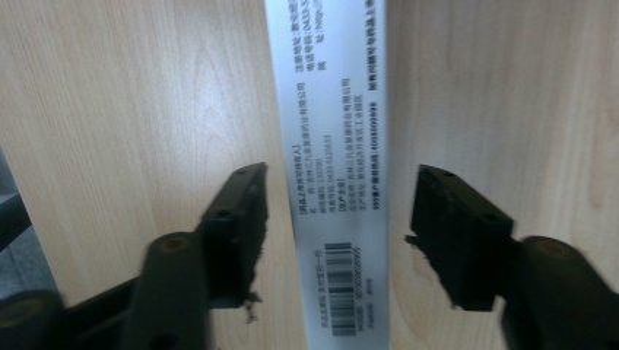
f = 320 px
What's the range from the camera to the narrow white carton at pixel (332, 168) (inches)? 3.5
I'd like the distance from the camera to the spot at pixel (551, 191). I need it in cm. 18.9
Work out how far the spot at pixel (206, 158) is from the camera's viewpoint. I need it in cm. 18.5
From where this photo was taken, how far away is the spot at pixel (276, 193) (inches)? 7.6
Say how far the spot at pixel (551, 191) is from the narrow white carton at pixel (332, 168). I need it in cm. 17.2
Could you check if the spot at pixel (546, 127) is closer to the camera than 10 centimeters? No
